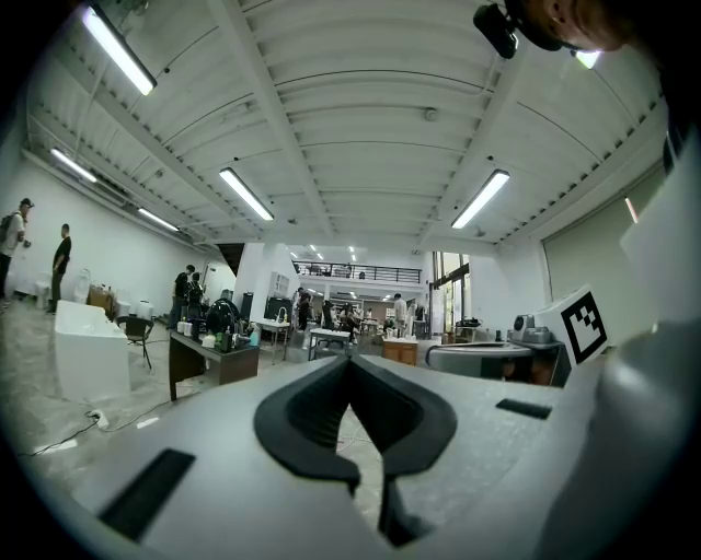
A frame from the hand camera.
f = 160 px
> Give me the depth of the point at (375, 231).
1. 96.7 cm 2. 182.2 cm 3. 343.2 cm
3
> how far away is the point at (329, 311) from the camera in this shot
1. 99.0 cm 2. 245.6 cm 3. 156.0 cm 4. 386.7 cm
4
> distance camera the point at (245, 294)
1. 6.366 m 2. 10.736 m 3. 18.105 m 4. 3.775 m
4
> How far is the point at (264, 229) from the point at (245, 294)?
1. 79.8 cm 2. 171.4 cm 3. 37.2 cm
2
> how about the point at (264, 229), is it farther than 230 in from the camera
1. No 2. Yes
1
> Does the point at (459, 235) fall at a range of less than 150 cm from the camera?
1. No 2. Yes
1
